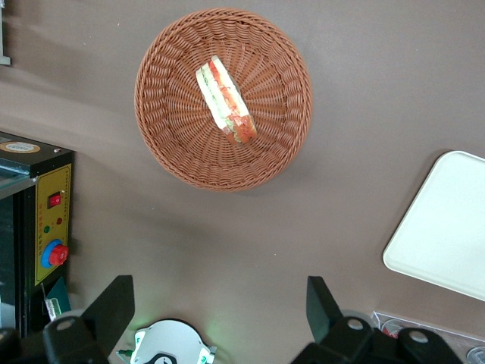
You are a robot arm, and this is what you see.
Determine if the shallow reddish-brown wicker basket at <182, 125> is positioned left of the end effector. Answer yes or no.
yes

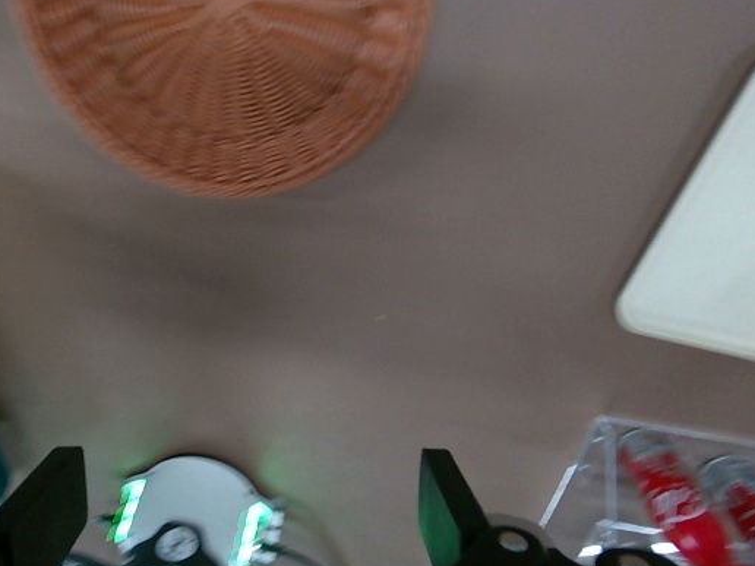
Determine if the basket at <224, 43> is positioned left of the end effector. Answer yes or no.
yes

